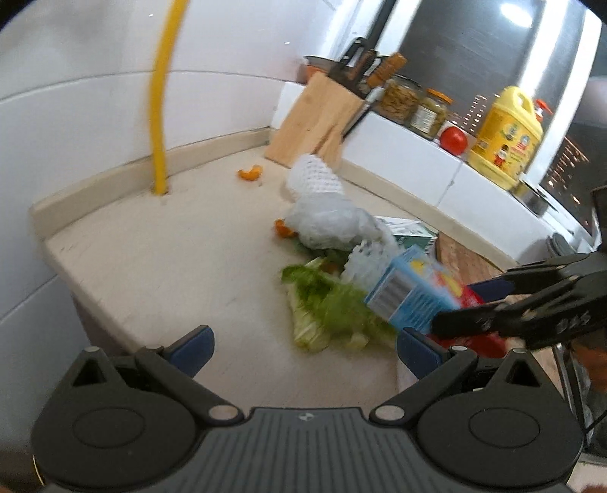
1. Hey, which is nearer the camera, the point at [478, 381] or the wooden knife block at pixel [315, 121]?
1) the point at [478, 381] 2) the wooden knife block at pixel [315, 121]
1
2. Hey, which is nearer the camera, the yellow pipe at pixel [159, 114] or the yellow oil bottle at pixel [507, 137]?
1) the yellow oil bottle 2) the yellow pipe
2
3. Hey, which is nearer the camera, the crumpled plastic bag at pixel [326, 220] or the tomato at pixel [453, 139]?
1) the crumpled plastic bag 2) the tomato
1
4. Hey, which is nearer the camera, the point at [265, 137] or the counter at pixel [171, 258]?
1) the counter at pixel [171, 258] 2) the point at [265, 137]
1
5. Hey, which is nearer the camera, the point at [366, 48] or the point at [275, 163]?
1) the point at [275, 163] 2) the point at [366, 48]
2
